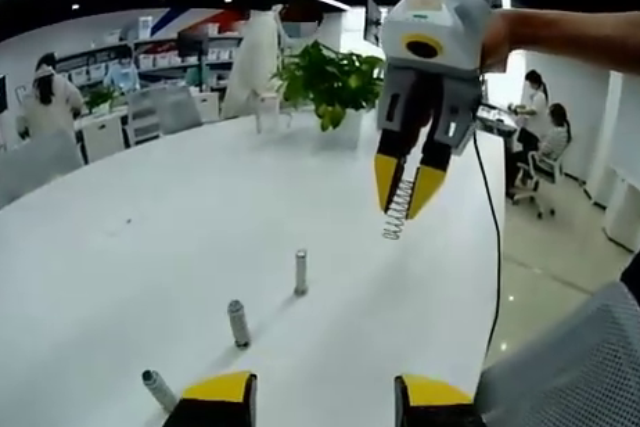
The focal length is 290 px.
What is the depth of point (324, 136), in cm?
99.0
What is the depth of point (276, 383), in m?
0.24
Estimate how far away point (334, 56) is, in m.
0.73
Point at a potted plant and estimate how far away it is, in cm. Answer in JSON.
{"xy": [324, 76], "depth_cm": 72.6}
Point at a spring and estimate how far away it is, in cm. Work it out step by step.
Pixel: (398, 210)
Edges: (390, 239), (406, 180)
Apparent size = sqrt((406 - 390)**2 + (239 - 180)**2) = 61 px
Actual size ~ 5.4 cm
Distance = focal length * actual size / apparent size = 290 * 5.4 / 61 = 25.7 cm
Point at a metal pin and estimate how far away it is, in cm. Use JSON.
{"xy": [234, 309], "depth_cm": 24.1}
